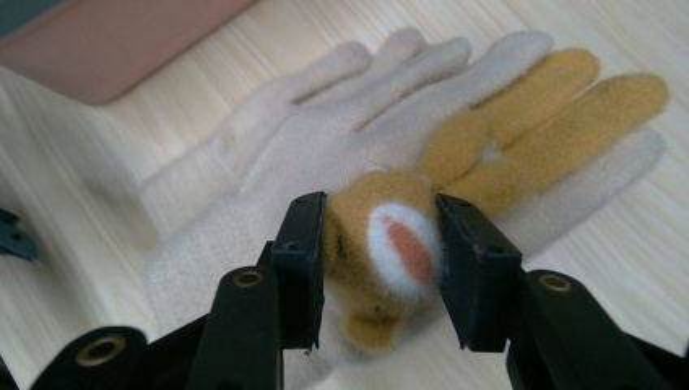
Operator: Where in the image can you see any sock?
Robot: No sock in view, so I can't say.
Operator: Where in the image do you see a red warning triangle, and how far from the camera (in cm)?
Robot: The camera can't see the red warning triangle from here.
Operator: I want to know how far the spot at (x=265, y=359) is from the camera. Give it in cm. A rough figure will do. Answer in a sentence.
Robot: In camera coordinates, the spot at (x=265, y=359) has a depth of 5 cm.
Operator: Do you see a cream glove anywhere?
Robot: yes
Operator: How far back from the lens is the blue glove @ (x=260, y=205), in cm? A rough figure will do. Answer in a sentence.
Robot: This photo doesn't show any blue glove.
